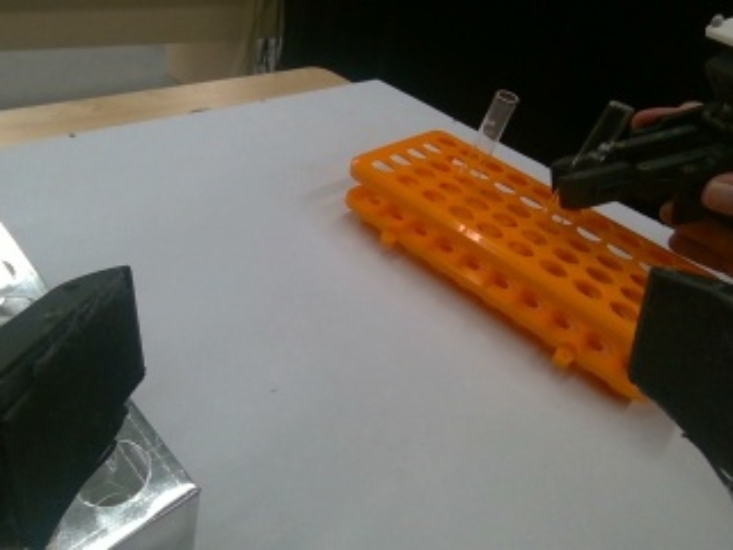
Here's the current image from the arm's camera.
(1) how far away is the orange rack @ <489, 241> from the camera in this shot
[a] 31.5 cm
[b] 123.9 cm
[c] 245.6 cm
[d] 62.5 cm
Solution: [a]
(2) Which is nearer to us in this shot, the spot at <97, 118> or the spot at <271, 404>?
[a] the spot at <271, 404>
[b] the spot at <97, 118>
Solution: [a]
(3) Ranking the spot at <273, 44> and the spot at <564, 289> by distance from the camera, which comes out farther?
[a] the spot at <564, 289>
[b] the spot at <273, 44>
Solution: [b]
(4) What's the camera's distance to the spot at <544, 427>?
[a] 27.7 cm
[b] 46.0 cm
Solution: [a]
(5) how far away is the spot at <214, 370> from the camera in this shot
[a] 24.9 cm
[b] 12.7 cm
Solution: [a]
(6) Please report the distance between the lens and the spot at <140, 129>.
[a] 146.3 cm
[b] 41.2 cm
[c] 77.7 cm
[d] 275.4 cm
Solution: [b]
